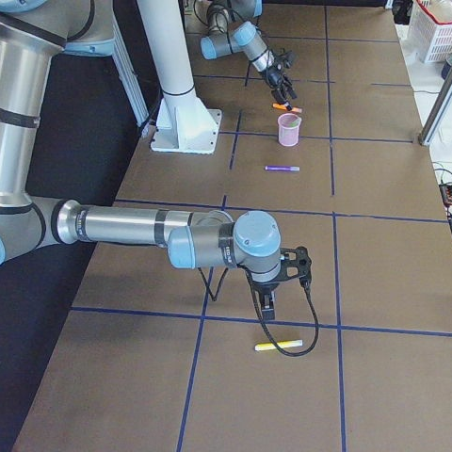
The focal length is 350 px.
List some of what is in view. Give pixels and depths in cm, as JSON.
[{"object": "pink mesh pen holder", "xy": [288, 129], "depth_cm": 139.6}, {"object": "purple highlighter pen", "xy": [268, 167], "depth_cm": 136.0}]
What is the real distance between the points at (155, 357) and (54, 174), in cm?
61.8
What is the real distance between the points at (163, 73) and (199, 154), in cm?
32.3
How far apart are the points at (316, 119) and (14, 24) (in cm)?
119.8
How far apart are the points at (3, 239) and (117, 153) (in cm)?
97.1
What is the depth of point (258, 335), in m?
0.994
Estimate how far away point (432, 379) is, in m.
0.927
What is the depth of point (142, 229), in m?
0.718
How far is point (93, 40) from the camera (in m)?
0.650
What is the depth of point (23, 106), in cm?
56.4
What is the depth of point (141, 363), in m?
0.951
